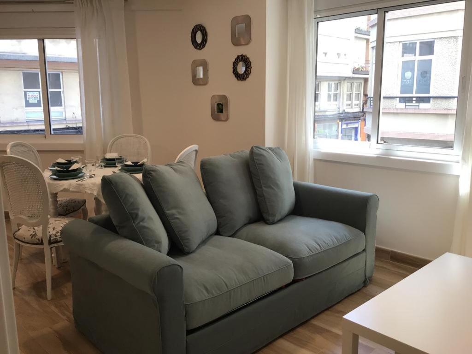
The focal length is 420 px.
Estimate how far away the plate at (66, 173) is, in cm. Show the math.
Endpoints: (50, 174), (83, 173)
Actual size ≈ 24.9 cm
Size in the image = √((83 - 50)² + (174 - 173)²) = 33 px
Depth = focal length · actual size / size in the image = 420 · 24.9 / 33 = 316.9 cm
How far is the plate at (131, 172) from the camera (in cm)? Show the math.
Endpoints: (117, 170), (142, 173)
Actual size ≈ 19.9 cm
Size in the image = √((142 - 117)² + (173 - 170)²) = 25 px
Depth = focal length · actual size / size in the image = 420 · 19.9 / 25 = 334.3 cm
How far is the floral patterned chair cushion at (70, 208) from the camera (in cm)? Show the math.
Endpoints: (57, 207), (86, 207)
Actual size ≈ 24.6 cm
Size in the image = 86 - 57 = 29 px
Depth = focal length · actual size / size in the image = 420 · 24.6 / 29 = 356.3 cm
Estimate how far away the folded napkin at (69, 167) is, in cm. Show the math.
Endpoints: (54, 168), (80, 165)
Actual size ≈ 19.8 cm
Size in the image = √((80 - 54)² + (168 - 165)²) = 26 px
Depth = focal length · actual size / size in the image = 420 · 19.8 / 26 = 319.8 cm
